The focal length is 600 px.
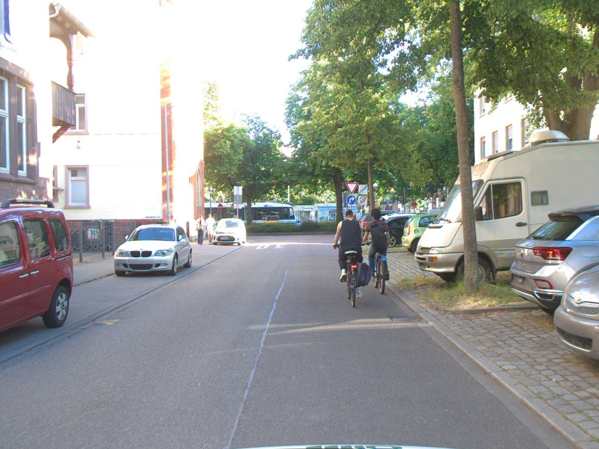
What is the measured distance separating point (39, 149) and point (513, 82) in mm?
13016

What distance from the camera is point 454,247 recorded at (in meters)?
12.1

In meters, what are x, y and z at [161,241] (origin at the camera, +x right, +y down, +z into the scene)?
(-4.10, 0.47, 18.17)

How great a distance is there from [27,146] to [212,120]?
1226 inches

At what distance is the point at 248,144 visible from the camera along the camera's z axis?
48045 mm

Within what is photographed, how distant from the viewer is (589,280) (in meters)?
6.06

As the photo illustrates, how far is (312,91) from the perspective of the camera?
81.7 feet

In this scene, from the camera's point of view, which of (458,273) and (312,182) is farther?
(312,182)

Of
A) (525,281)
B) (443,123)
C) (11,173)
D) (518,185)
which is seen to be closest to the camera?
(525,281)

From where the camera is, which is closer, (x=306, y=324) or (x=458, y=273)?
(x=306, y=324)

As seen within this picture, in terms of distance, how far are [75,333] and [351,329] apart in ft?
13.7

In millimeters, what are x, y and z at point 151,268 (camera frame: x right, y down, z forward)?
(-4180, 1179, 17248)

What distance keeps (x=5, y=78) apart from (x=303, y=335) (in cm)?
1184

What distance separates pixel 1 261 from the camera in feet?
24.5

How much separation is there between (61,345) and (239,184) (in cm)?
4679

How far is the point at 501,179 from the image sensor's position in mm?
12090

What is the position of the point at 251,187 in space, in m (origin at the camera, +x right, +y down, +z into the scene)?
(-4.58, -3.40, 57.81)

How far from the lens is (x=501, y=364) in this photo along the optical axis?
638cm

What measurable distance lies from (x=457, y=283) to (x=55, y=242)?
23.4 feet

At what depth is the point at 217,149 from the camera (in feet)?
153

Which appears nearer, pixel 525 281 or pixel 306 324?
pixel 525 281

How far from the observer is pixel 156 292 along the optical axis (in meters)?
14.0

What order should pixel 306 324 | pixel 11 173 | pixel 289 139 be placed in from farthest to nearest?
pixel 289 139 > pixel 11 173 > pixel 306 324
